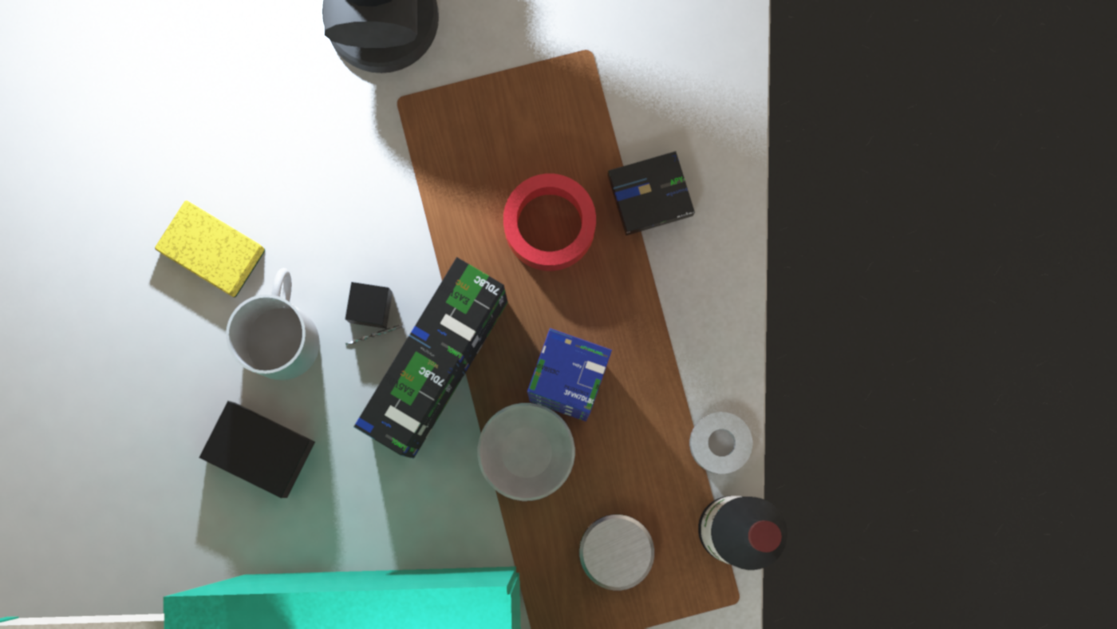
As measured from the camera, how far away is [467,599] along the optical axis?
143.0cm

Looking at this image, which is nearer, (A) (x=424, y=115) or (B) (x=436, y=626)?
(B) (x=436, y=626)

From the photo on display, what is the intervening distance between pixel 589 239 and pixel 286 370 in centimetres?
37.4

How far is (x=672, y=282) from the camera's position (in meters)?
1.852

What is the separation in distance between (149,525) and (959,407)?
51.90 inches

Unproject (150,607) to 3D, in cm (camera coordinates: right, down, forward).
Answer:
(-46.9, 33.6, 180.7)

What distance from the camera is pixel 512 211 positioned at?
1.810 m

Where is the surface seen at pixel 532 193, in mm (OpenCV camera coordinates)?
(-30, -140, 1825)

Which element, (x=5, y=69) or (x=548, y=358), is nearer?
(x=548, y=358)

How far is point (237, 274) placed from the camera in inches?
71.62

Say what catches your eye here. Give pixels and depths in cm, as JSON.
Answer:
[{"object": "box", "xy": [257, 449], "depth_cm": 178.3}]

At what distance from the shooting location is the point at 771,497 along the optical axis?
2498mm

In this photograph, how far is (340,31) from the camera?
1745 mm

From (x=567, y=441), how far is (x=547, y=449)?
1.36 inches

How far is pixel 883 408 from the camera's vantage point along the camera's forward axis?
8.250 ft

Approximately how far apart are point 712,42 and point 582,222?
28.0 centimetres

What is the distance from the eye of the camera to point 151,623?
1462mm
